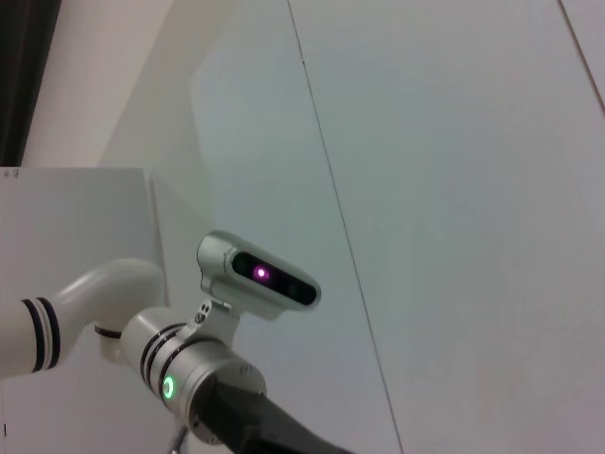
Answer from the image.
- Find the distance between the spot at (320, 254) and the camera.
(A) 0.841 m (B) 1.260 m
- A
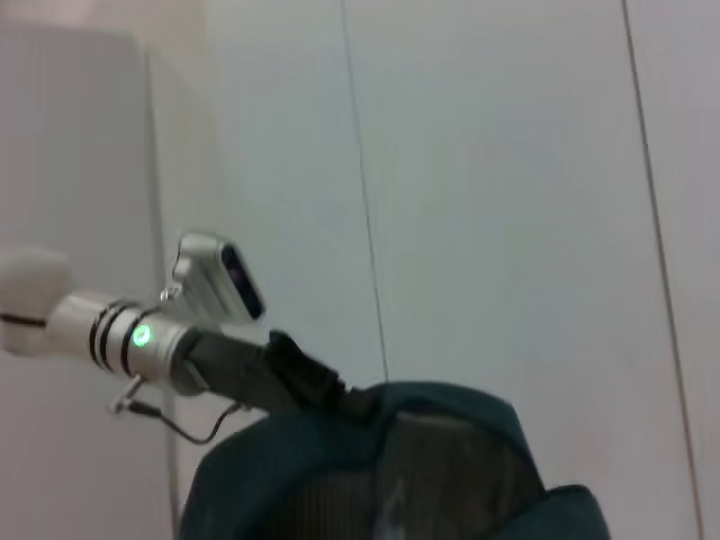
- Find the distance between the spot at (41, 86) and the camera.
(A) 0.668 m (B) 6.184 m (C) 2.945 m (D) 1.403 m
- D
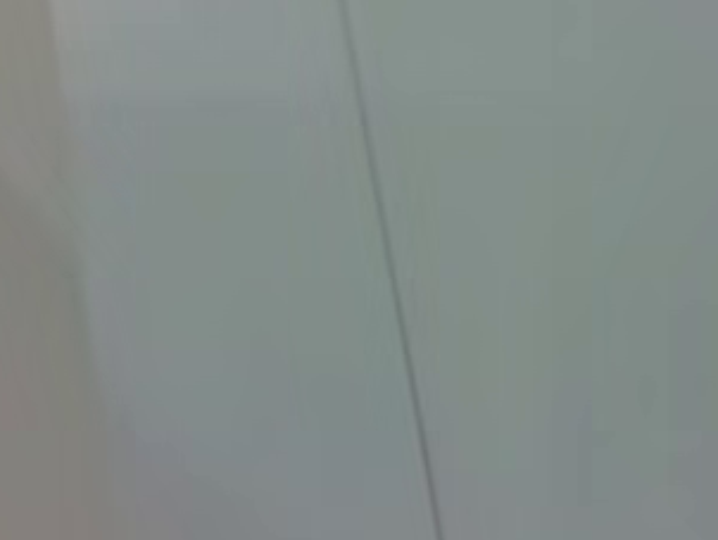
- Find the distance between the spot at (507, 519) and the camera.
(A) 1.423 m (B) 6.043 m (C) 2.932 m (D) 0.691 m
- D
